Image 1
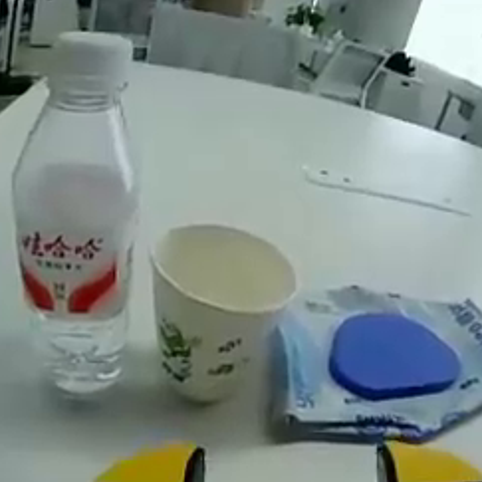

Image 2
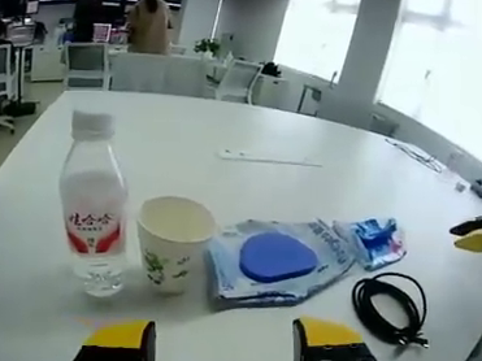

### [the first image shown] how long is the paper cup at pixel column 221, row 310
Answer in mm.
My estimate is 93 mm.

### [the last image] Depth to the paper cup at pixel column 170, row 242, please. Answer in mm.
I'd estimate 220 mm.

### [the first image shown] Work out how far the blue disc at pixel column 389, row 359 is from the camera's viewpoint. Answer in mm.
It's about 285 mm away.

